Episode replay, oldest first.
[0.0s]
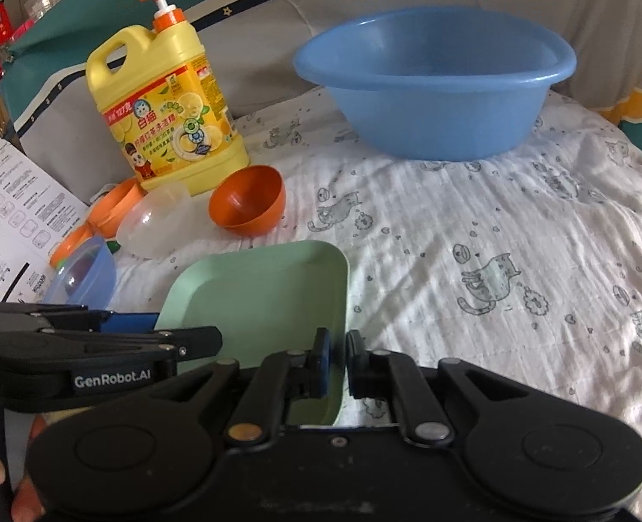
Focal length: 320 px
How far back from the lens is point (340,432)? 5.7 cm
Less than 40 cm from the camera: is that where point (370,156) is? yes
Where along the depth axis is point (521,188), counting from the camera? 20.6 cm
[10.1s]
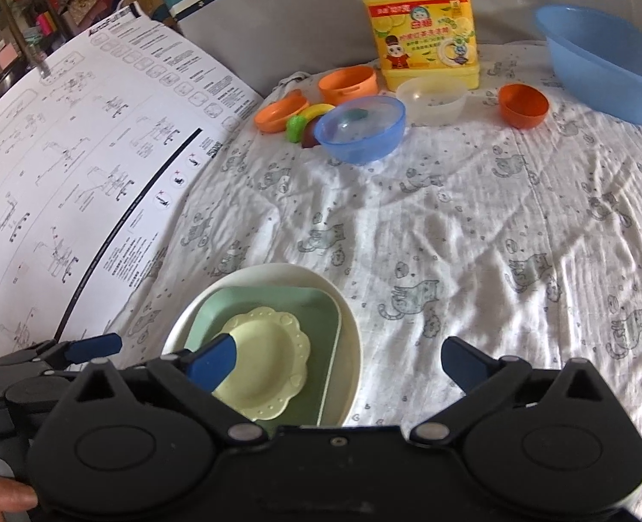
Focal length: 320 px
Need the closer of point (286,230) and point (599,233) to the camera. point (599,233)
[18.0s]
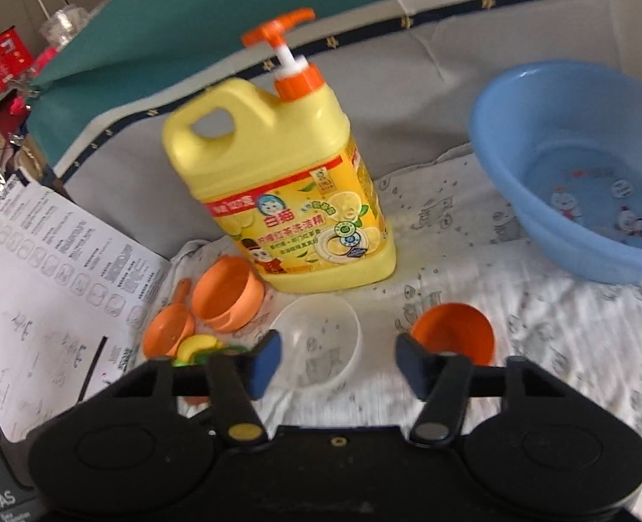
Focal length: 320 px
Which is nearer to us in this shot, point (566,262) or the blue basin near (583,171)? point (566,262)
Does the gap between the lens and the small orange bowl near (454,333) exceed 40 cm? no
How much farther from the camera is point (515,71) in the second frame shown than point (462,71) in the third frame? 7.3 cm
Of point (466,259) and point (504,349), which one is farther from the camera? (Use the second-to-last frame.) point (466,259)
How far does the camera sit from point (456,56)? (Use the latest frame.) 28.2 cm
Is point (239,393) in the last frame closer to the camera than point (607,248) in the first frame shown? yes
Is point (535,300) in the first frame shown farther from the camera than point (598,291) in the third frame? no
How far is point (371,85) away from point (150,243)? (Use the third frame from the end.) 25.5 cm
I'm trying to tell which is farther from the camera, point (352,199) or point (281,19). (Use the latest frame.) point (352,199)
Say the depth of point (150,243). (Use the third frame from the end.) 29.5 cm
